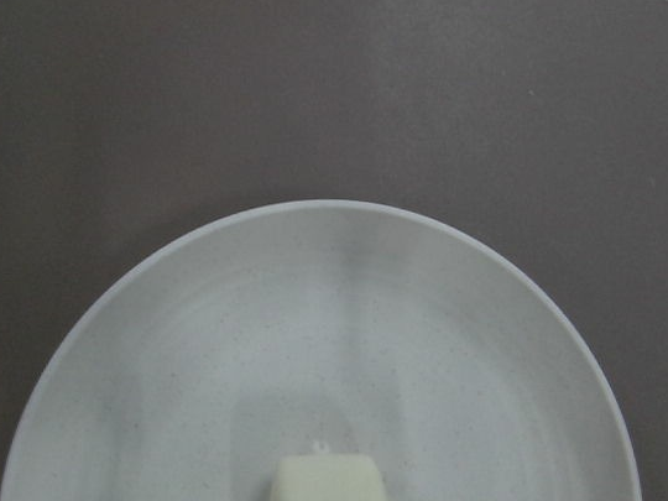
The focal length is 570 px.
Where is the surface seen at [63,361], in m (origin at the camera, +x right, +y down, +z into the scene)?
(-0.082, 0.034, 0.171)

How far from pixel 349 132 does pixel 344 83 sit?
2.2 cm

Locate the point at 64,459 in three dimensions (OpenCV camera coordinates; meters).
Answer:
(-0.083, 0.064, 0.173)

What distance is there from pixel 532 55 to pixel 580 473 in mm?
169

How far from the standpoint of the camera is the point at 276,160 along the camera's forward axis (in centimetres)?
22.4

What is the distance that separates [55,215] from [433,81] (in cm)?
15.8

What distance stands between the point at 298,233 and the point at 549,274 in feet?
0.338

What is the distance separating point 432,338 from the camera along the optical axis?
206 mm

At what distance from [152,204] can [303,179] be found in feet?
0.190

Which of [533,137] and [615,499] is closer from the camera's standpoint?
[615,499]

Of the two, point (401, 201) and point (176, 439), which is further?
point (401, 201)

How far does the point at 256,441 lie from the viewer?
194 millimetres

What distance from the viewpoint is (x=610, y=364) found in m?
0.223

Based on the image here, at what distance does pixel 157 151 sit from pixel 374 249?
0.091 m

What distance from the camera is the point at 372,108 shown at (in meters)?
0.235

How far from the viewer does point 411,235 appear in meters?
0.199

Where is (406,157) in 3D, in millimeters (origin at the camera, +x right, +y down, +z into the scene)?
(29, -37, 232)

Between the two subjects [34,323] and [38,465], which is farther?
[34,323]

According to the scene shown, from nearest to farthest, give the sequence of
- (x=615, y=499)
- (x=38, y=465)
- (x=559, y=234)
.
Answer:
(x=38, y=465), (x=615, y=499), (x=559, y=234)

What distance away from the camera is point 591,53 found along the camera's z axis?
0.256 m

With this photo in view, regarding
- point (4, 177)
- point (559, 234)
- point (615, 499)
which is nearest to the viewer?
point (615, 499)

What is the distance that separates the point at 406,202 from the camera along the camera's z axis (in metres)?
0.227

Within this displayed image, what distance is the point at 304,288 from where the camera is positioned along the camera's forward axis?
0.203 m
